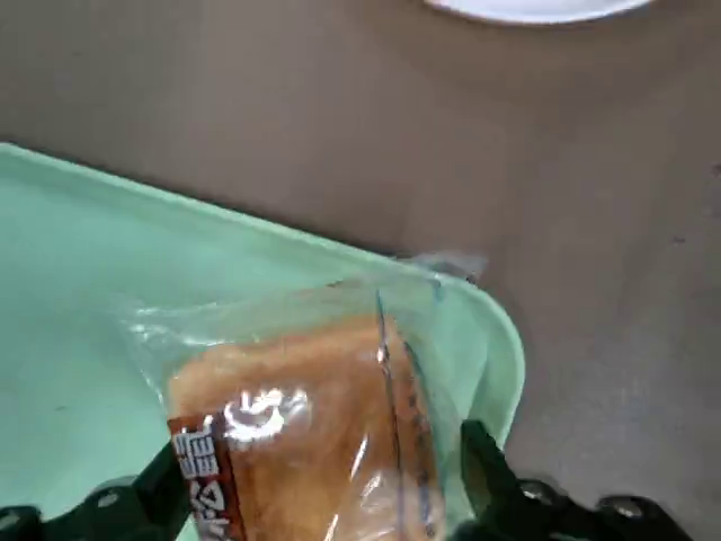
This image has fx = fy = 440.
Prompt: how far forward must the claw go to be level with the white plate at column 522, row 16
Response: About 0.008 m, forward only.

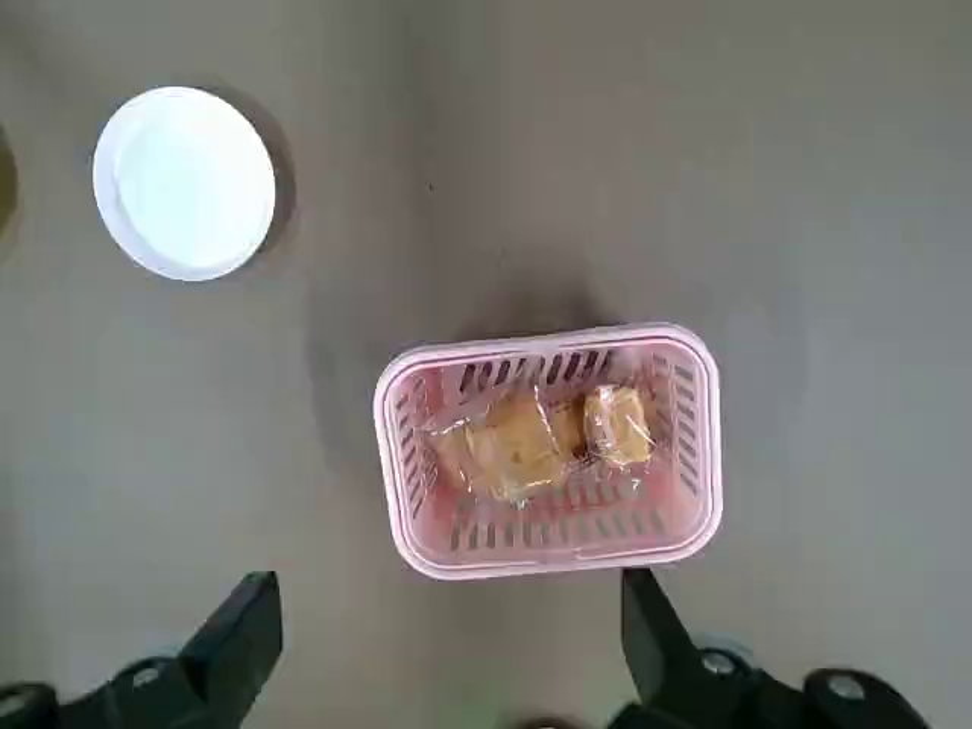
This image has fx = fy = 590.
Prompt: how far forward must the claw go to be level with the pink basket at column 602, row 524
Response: About 0.332 m, forward only.

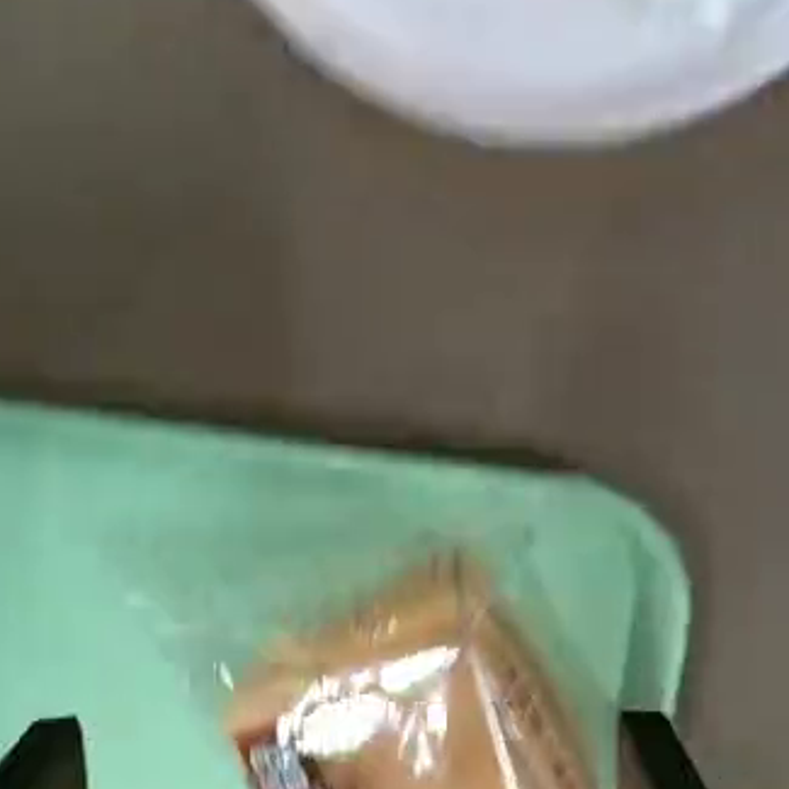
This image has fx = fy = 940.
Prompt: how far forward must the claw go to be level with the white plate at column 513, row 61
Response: About 0.089 m, forward only.

